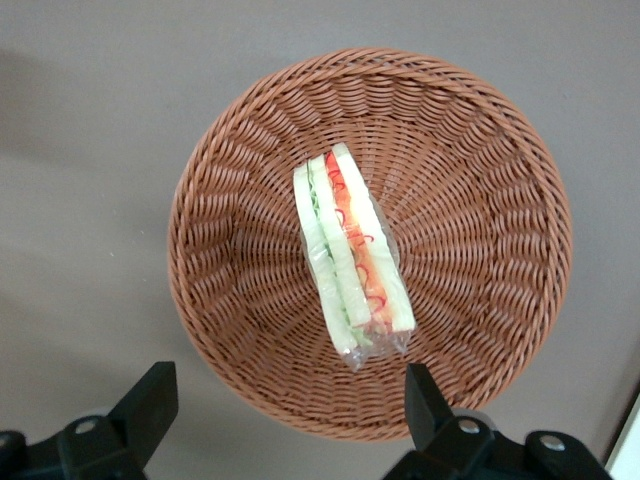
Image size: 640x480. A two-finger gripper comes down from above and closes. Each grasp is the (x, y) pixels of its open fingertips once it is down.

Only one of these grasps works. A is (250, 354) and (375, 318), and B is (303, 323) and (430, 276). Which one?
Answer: B

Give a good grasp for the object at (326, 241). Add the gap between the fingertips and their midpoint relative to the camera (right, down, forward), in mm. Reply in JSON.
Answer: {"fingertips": [[303, 300], [415, 256]], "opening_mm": 74, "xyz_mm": [22, 20, 238]}

